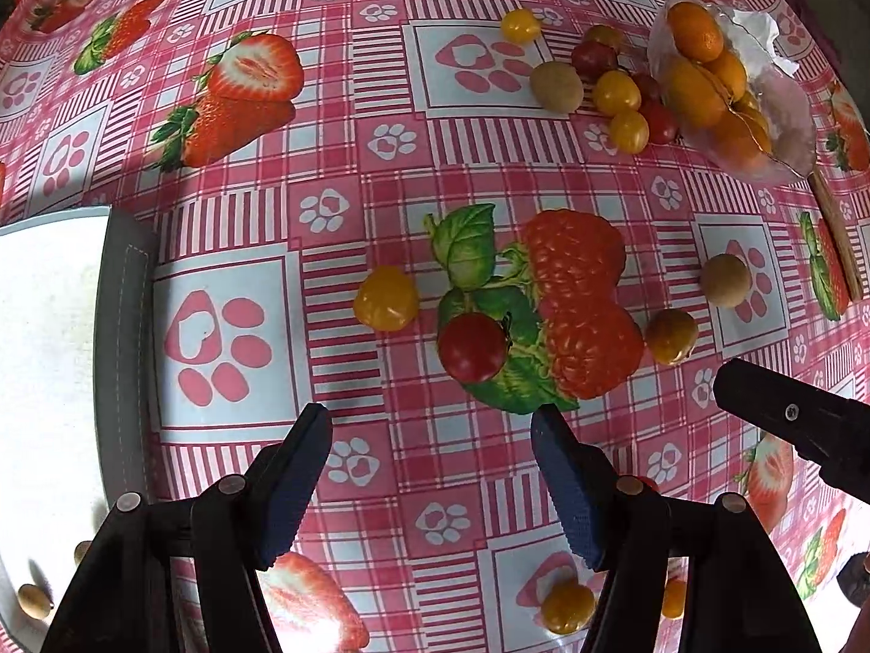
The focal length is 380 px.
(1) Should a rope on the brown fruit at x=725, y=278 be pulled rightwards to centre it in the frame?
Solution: no
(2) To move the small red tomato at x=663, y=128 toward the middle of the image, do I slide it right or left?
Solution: left
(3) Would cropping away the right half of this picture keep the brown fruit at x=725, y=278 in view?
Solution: no
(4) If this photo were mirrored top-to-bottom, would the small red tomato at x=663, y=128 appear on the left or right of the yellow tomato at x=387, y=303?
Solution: right
